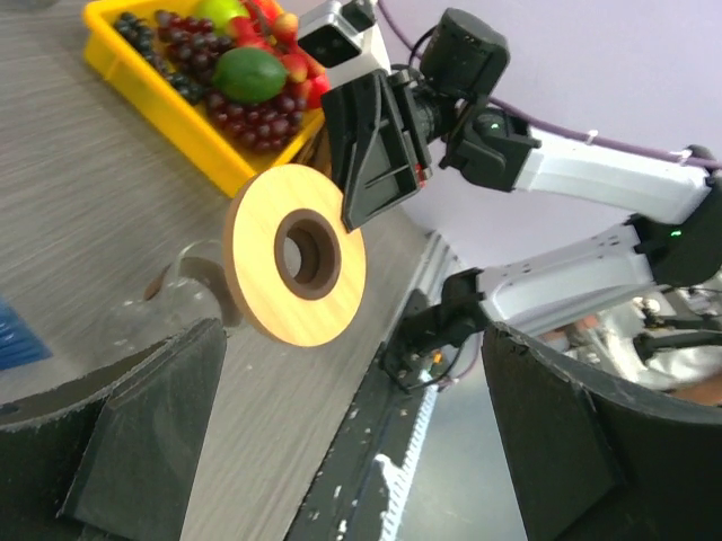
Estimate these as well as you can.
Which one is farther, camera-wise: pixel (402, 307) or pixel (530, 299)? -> Between pixel (530, 299) and pixel (402, 307), the one that lies farther from the camera is pixel (402, 307).
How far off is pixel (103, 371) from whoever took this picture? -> The camera is separated from pixel (103, 371) by 9.6 cm.
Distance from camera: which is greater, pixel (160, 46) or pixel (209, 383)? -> In this photo, of pixel (160, 46) and pixel (209, 383), the more distant one is pixel (160, 46).
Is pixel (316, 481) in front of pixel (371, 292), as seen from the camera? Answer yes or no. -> yes
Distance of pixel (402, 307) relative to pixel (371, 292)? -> A straight line from pixel (371, 292) to pixel (402, 307) would be 7.0 cm long.
